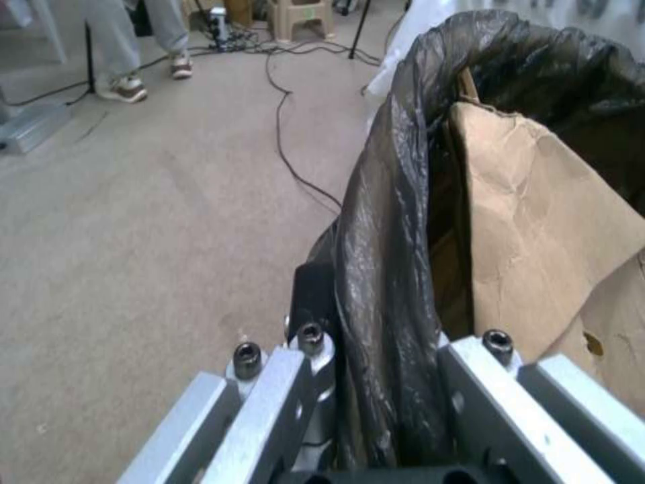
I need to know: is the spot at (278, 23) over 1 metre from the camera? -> yes
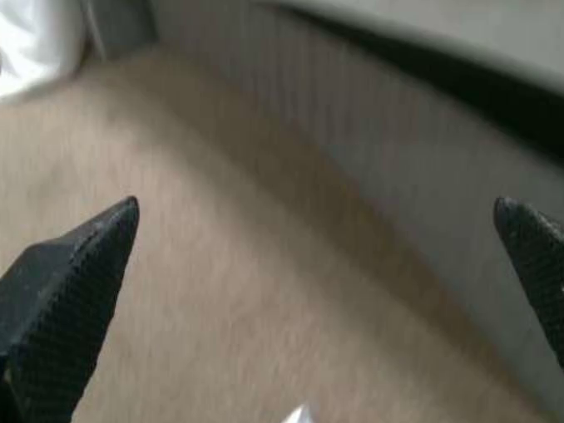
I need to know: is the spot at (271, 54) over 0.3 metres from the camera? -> yes
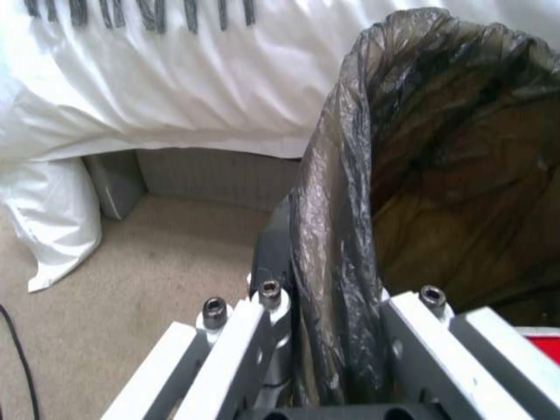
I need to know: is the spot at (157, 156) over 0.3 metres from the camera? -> yes
